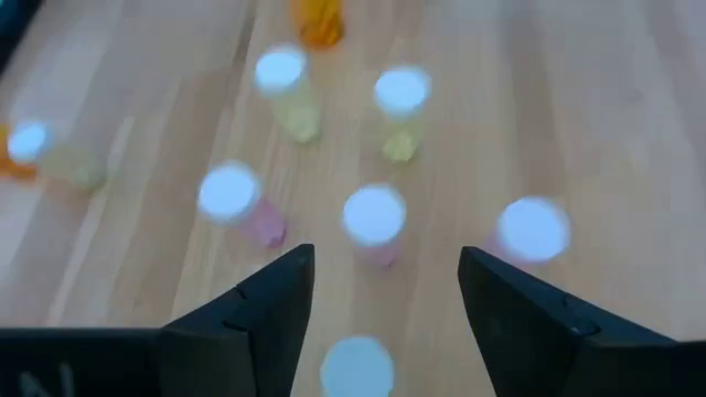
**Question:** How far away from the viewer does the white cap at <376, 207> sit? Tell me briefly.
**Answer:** I'd say 15.7 cm.

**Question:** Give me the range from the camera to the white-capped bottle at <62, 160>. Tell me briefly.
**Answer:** Somewhere near 26.0 cm.

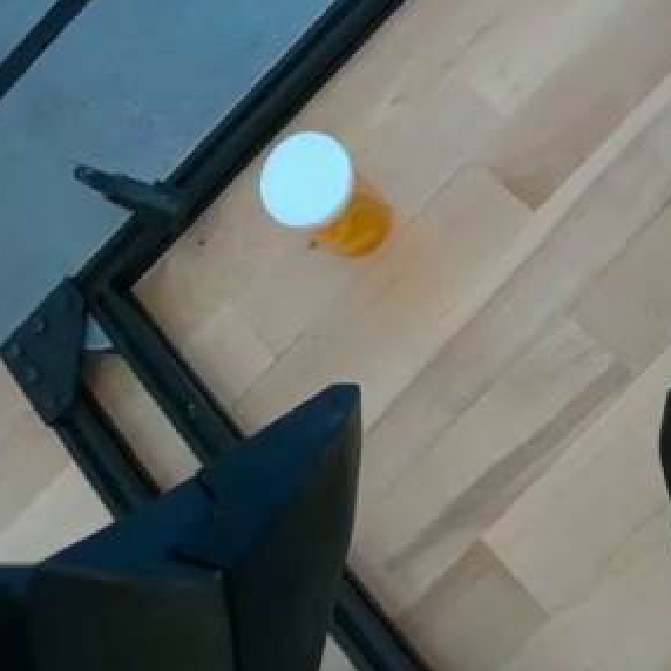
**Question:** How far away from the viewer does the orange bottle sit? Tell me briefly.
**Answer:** I'd say 34.6 cm.

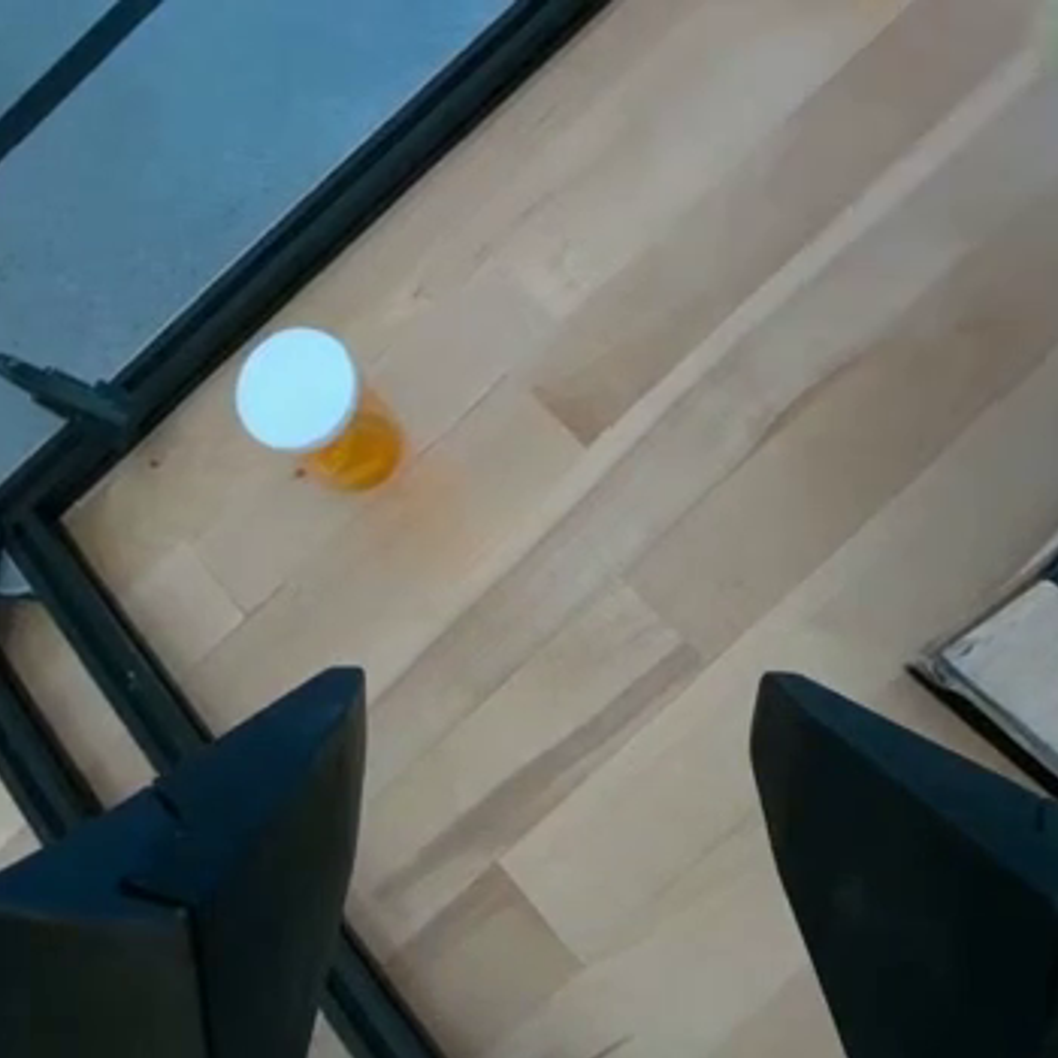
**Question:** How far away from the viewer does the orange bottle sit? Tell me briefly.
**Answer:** I'd say 34.4 cm.

